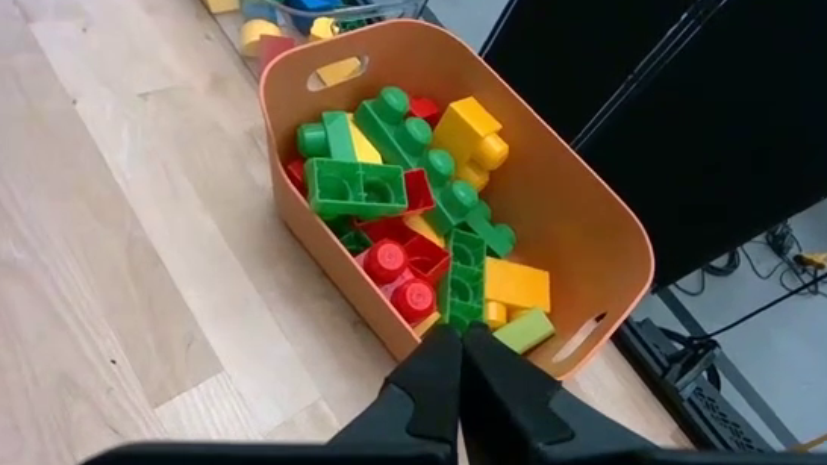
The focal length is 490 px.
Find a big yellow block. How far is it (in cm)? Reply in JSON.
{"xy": [518, 283], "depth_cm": 40.4}
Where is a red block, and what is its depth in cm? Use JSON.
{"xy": [417, 179], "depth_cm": 37.1}
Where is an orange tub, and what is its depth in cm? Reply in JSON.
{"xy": [582, 238], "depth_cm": 38.9}
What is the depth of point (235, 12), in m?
0.486
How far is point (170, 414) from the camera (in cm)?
31.0
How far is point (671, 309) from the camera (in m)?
1.678
